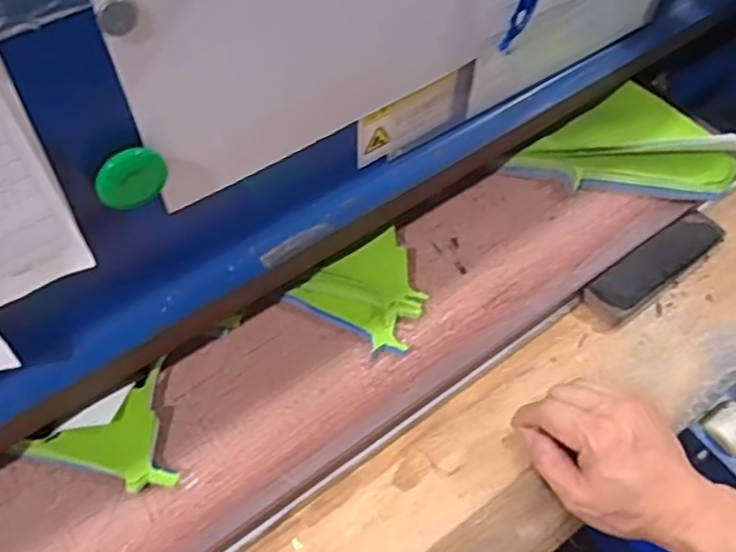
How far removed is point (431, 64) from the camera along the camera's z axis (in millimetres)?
473

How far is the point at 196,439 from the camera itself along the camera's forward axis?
47.8 centimetres

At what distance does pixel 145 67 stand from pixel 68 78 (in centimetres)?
3.5

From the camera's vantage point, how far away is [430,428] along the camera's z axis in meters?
0.513

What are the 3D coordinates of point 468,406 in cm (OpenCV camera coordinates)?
(8.1, 10.6, 52.1)

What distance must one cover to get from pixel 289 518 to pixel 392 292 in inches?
7.47

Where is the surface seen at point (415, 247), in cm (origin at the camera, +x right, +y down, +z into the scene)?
(4.3, -2.4, 58.2)

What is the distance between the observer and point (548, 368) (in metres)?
0.549

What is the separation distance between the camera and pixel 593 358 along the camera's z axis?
0.552m

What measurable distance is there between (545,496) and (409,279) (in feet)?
0.653

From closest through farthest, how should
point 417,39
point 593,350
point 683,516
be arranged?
point 683,516, point 417,39, point 593,350

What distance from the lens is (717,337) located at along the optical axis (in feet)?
1.831

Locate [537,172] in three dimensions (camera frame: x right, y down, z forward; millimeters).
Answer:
(159, -95, 615)

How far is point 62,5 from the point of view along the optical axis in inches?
11.09

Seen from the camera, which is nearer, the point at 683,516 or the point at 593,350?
the point at 683,516

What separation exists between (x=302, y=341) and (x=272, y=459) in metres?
0.097

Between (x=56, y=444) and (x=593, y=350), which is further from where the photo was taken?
(x=593, y=350)

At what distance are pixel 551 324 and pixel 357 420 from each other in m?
0.199

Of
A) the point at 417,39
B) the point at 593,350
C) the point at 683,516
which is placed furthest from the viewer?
the point at 593,350

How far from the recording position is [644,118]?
24.97 inches

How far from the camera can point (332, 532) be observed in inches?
18.55

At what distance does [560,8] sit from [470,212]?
18.1 centimetres

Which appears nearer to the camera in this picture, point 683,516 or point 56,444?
point 683,516
